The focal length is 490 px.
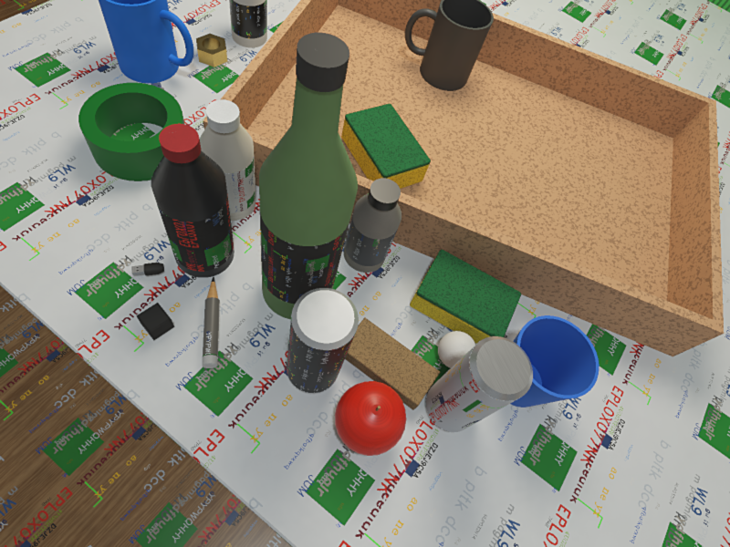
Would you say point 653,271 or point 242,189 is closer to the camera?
point 242,189

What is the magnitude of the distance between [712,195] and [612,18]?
0.489m

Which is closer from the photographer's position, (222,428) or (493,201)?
(222,428)

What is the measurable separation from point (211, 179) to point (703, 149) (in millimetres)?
657

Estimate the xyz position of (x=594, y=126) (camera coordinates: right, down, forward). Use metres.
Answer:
(0.354, -0.228, 0.751)

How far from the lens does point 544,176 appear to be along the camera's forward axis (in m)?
0.680

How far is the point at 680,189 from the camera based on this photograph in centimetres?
68.8

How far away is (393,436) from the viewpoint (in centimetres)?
42.6

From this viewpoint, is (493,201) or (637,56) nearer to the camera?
(493,201)

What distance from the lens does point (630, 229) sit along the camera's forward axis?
65.9 centimetres

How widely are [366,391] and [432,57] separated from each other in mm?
503

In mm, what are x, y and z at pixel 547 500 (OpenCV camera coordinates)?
(177, 221, 472)

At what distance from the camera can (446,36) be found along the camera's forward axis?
66.1 centimetres

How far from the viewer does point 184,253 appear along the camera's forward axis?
481 millimetres

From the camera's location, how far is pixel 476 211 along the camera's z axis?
62.8 centimetres

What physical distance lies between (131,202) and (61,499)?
0.808 meters

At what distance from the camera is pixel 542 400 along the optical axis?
460mm
